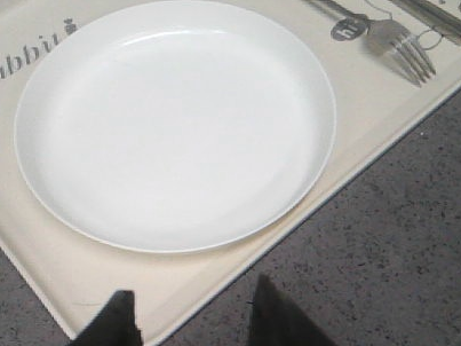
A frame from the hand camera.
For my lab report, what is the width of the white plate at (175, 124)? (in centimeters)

18.2

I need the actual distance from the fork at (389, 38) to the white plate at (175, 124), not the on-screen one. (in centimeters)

14.3

